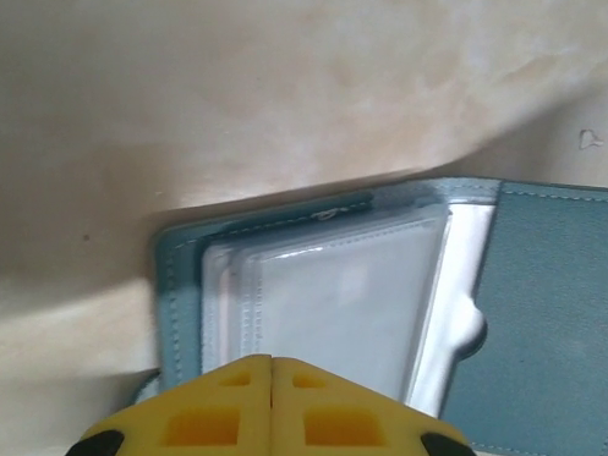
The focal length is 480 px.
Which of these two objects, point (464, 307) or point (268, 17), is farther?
point (464, 307)

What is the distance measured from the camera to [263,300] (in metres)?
0.114

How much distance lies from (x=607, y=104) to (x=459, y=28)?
81mm

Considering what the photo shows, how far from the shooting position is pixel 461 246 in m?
0.146

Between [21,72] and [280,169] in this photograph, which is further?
[280,169]

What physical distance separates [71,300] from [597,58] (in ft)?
0.551

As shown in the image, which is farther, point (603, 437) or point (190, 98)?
point (603, 437)

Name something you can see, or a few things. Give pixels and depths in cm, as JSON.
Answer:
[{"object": "card holder", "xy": [547, 313], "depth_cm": 15.3}]

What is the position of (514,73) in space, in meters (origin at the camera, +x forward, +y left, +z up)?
(0.139, -0.060, 0.044)

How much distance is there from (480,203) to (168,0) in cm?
10.0

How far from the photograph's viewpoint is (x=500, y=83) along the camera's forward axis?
13.8cm

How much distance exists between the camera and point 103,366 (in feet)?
0.364

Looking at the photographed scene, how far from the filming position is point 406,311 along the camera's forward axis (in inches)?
5.67

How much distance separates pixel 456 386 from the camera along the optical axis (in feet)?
0.555

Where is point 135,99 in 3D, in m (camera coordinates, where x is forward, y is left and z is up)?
(0.088, 0.032, 0.024)

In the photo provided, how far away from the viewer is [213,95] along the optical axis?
9.6 centimetres

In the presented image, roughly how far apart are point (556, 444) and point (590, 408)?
0.019 meters

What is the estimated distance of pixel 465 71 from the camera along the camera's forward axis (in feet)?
0.423
